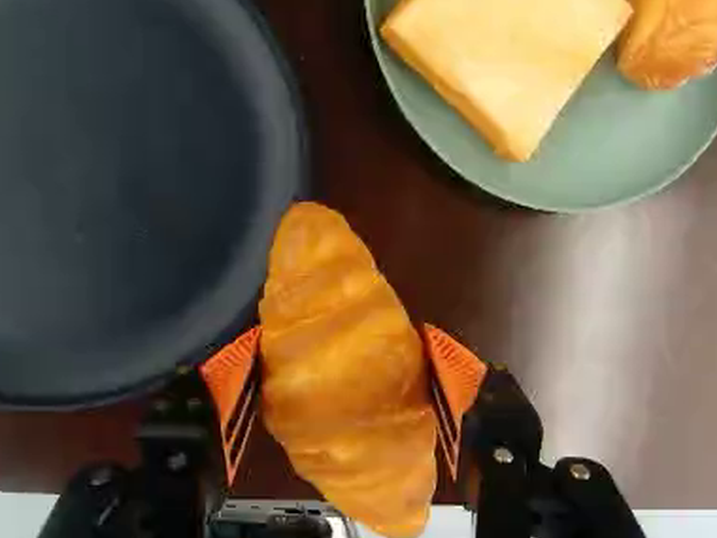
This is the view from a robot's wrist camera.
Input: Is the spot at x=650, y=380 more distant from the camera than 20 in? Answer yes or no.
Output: No.
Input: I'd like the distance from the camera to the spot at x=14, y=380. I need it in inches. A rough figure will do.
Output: 9
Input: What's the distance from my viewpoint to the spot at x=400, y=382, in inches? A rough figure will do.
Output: 6
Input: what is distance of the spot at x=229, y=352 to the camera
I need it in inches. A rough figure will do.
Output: 7
